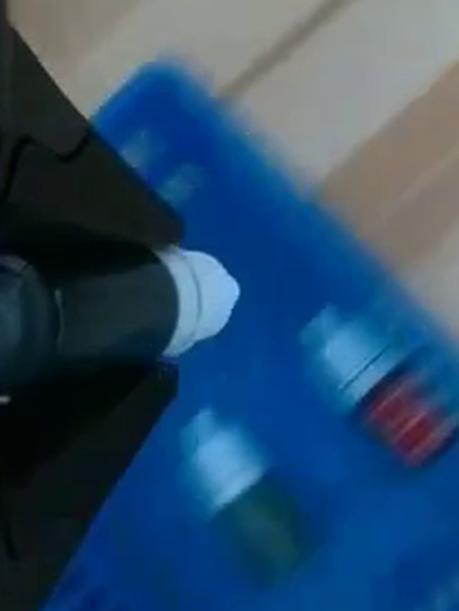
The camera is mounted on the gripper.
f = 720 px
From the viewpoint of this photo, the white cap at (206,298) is 11.0 cm away.
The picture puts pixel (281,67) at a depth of 22.0 cm.
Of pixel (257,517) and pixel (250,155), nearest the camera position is pixel (250,155).
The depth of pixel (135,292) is 9.5 cm.
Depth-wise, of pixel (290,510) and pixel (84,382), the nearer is pixel (84,382).
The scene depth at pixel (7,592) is 6.3 cm.
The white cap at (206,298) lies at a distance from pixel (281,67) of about 13.5 cm.
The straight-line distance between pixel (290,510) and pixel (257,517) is 1.0 cm.
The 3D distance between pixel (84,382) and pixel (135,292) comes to 1.3 cm.
